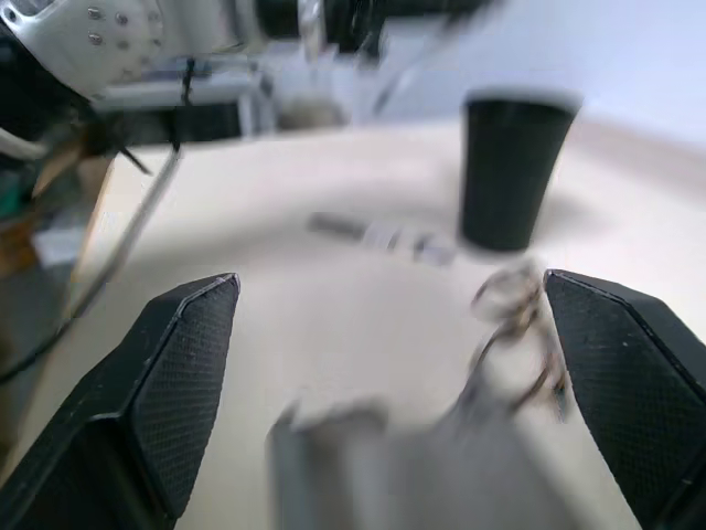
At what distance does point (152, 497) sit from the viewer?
0.063 metres

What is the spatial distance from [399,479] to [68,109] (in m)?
0.254

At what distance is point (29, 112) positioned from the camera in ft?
0.742

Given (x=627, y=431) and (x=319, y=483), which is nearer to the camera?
(x=627, y=431)

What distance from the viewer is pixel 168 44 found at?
0.758 feet

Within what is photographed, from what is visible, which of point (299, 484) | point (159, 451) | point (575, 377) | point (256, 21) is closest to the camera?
point (159, 451)

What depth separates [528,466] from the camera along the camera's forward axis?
0.190 m

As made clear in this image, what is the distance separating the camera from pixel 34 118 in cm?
22.9

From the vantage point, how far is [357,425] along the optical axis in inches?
7.66

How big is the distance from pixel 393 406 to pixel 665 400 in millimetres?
170

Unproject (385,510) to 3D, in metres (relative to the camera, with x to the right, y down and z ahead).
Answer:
(0.015, 0.097, 0.170)

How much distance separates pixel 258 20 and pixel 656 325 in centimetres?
23.7

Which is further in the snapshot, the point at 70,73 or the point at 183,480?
the point at 70,73

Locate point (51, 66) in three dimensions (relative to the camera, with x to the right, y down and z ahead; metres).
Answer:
(-0.149, -0.099, 0.216)

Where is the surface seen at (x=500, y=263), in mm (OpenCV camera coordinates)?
(120, -1, 342)

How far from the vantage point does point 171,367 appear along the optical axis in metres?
0.067

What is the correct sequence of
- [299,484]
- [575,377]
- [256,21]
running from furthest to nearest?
[256,21] → [299,484] → [575,377]

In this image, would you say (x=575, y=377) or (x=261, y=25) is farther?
(x=261, y=25)

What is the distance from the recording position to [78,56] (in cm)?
21.7

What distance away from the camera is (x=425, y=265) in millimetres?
342

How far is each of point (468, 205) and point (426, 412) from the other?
176 millimetres
